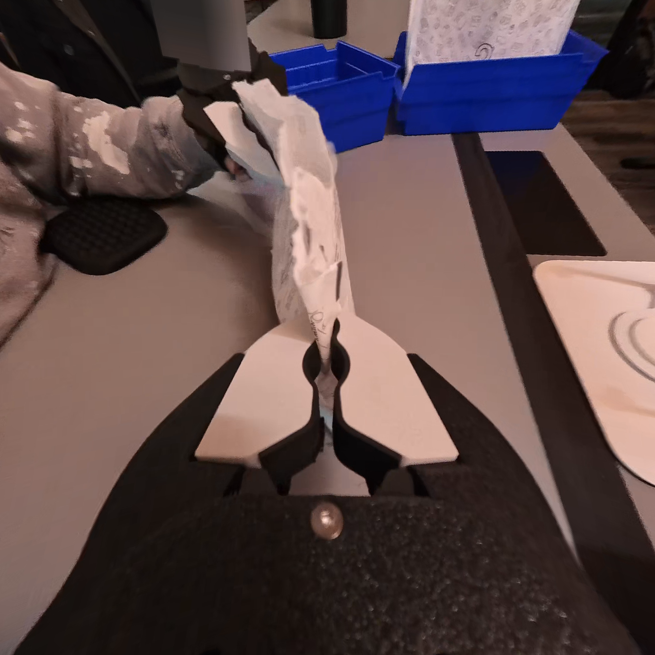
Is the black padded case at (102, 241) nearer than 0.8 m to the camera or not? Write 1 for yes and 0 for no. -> 1
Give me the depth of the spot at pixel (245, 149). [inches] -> 8.9 in, roughly.
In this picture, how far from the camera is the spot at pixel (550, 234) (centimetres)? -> Estimated at 34.3 cm.
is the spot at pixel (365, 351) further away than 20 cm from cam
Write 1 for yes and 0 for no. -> 0
